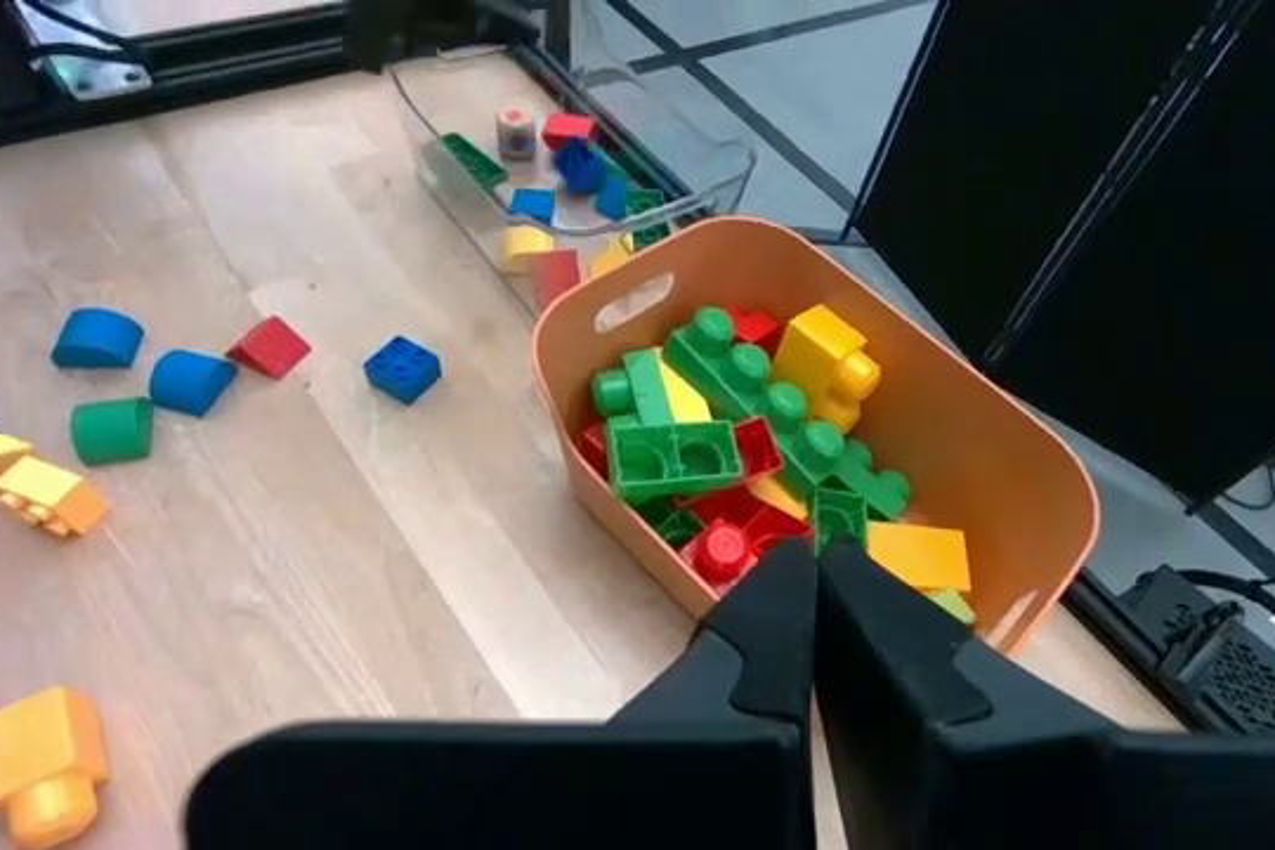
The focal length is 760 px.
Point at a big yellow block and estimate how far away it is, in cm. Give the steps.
Location: (48, 494)
Endpoints: (37, 523), (64, 470)
Apparent span = sqrt((64 - 37)**2 + (523 - 470)**2) = 59 px
True span ~ 2.8 cm
Distance from the camera = focal length * true span / apparent span = 760 * 2.8 / 59 = 36.1 cm
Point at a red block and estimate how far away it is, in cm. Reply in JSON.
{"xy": [270, 350], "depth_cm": 47.1}
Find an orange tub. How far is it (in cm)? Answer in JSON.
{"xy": [999, 475], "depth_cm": 42.7}
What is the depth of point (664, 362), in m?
0.466
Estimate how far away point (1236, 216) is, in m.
1.220
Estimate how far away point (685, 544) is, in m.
0.433
